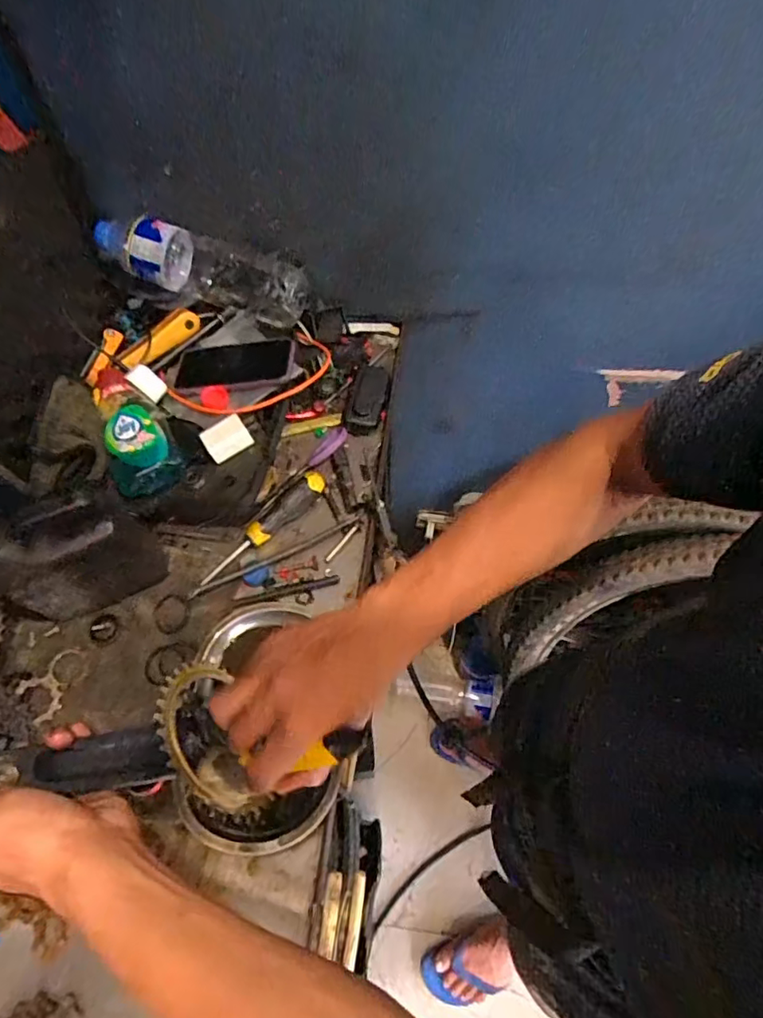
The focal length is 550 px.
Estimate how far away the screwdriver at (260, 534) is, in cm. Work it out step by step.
Edge pixels: (200, 587), (323, 475)
Real size across the line of sight ≈ 19.6 cm
Apparent size = √((323 − 200)² + (587 − 475)²) = 166 px
Distance from the camera = focal length × real size / apparent size = 550 × 19.6 / 166 = 64.9 cm
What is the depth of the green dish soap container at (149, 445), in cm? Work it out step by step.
Edge pixels: (117, 408), (160, 493)
Real size across the line of sight ≈ 10.7 cm
Apparent size = √((160 − 117)² + (493 − 408)²) = 95 px
Distance from the camera = focal length × real size / apparent size = 550 × 10.7 / 95 = 61.9 cm
